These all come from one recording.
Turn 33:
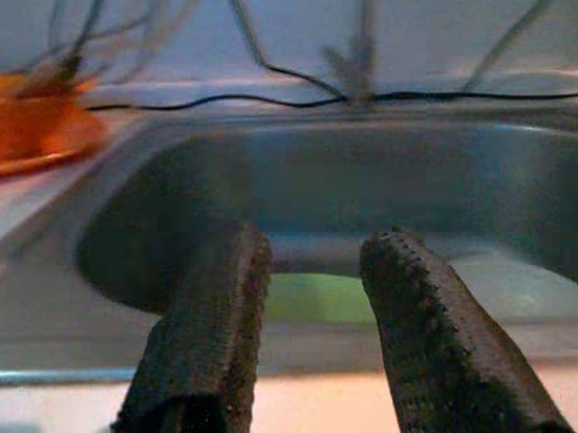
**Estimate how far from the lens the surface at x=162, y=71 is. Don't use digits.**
fifty-six centimetres

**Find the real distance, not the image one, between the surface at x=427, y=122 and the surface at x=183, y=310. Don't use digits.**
forty-eight centimetres

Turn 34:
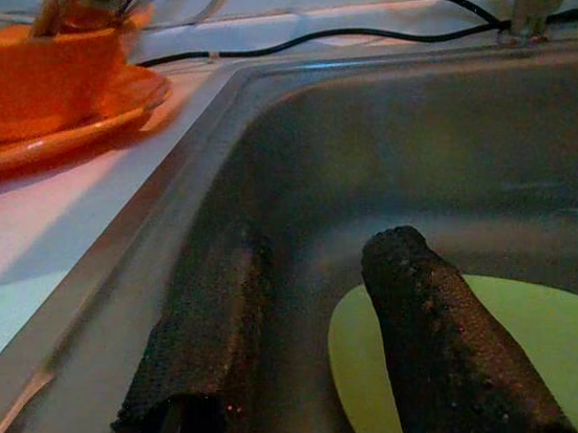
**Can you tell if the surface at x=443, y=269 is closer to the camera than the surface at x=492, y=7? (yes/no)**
yes

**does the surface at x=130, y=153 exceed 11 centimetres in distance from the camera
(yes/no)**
yes

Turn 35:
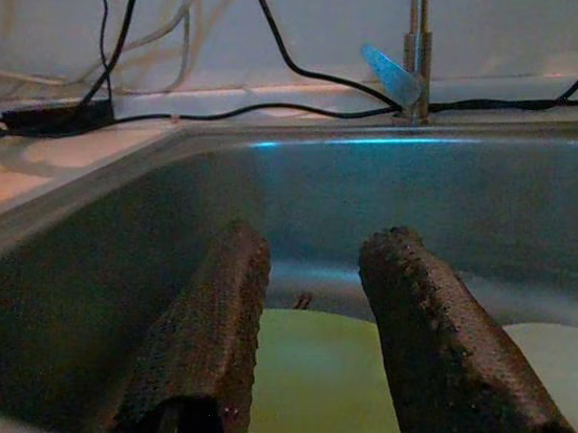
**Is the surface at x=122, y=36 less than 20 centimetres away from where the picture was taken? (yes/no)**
no

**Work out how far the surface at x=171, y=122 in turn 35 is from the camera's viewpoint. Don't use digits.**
fifty-three centimetres

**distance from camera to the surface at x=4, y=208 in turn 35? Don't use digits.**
thirty centimetres

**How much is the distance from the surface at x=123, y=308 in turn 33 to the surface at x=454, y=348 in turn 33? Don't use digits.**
seventeen centimetres

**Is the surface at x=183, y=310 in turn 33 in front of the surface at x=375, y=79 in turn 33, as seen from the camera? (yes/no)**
yes

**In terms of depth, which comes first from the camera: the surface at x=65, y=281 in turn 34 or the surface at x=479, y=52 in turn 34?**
the surface at x=65, y=281 in turn 34

